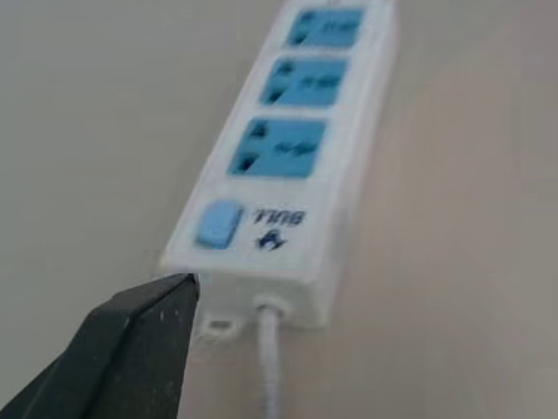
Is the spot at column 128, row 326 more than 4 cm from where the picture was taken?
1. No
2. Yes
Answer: 2. Yes
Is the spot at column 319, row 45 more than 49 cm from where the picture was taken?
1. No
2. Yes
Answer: 1. No
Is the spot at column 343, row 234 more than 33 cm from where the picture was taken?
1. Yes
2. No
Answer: 2. No
